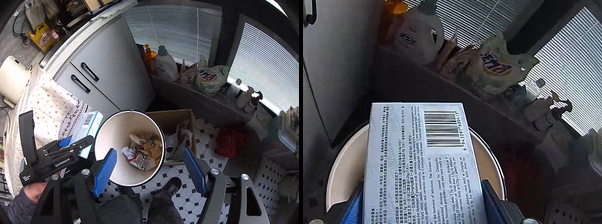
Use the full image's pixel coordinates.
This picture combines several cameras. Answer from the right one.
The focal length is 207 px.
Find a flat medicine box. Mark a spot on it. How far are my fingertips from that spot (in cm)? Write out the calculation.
Where the fingertips would meet: at (421, 185), depth ≈ 13.1 cm
Flat medicine box: at (424, 185), depth ≈ 10.3 cm
Ahead = object depth - fingertip depth = 10.3 - 13.1 = -2.8 cm
Right of the fingertips ≈ 0.2 cm
Down from the fingertips ≈ -0.7 cm
Straight-line distance = √(ahead² + right² + down²) = √((-2.8)² + 0.2² + (-0.7)²) = 2.9 cm
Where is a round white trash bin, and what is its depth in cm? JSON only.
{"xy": [490, 162], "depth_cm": 28.5}
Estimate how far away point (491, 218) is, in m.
0.091
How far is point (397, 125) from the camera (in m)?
0.123
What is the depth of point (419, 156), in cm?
11.3
